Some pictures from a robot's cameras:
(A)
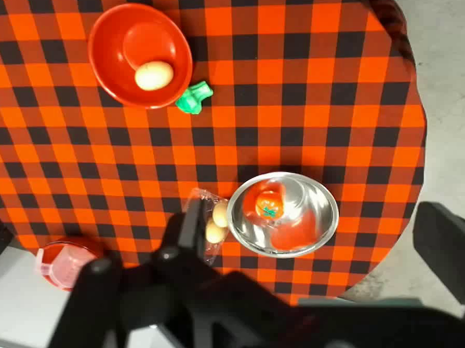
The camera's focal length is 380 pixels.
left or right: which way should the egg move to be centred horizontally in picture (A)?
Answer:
Right
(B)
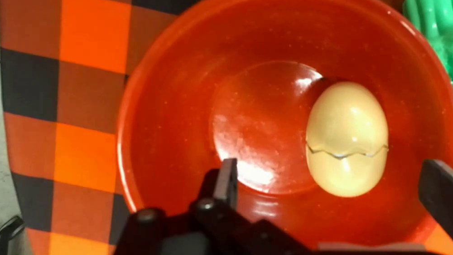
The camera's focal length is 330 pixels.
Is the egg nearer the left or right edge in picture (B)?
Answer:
Right
